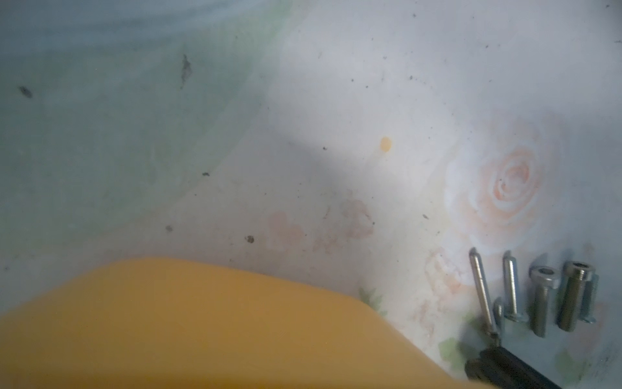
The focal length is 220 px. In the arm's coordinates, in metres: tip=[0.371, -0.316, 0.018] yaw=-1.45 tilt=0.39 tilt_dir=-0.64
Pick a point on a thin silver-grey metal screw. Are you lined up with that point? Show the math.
Thin silver-grey metal screw: pixel (515, 313)
Going straight down, the gripper lands at: (300, 322)
Gap right in the image ≈ 0.139 m
Gap up in the image ≈ -0.020 m (measured in the arm's xy plane; from this camera angle, the point appears above the landing spot)
Image right, in the arm's axes = (cos(yaw), sin(yaw)) = (cos(-1.45), sin(-1.45)) = (0.121, -0.993)
Image up, in the arm's axes = (-sin(yaw), cos(yaw)) = (0.993, 0.121)
Move = gap right × image right + gap up × image up = 0.139 × (0.121, -0.993) + (-0.020) × (0.993, 0.121) = (-0.003, -0.140) m
Target = tip + move = (0.371, -0.316) + (-0.003, -0.140) = (0.368, -0.456) m
Length of the move = √((-0.003)² + (-0.140)²) = 0.140 m
Lined up (within 0.02 m)? 0.140 ≥ 0.02, so no
